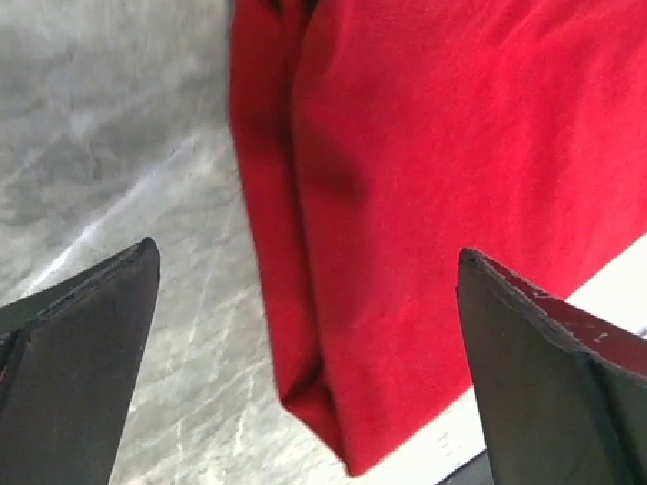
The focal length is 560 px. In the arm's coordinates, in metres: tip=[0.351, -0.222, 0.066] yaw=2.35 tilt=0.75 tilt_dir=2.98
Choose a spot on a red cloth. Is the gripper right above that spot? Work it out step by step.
Red cloth: pixel (465, 70)
Going straight down, the gripper lands at: (212, 184)
Offset right in the picture ≈ 0.084 m
Offset up in the picture ≈ 0.034 m
Picture right, in the arm's axes = (cos(yaw), sin(yaw)) = (cos(2.35), sin(2.35)) = (-0.703, 0.711)
Picture up, in the arm's axes = (-sin(yaw), cos(yaw)) = (-0.711, -0.703)
Move = offset right × picture right + offset up × picture up = 0.084 × (-0.703, 0.711) + 0.034 × (-0.711, -0.703) = (-0.083, 0.036) m
New position = tip + move = (0.351, -0.222) + (-0.083, 0.036) = (0.268, -0.186) m
Length of the move = √((-0.083)² + 0.036²) = 0.090 m
Lined up (within 0.02 m)? 0.090 ≥ 0.02, so no
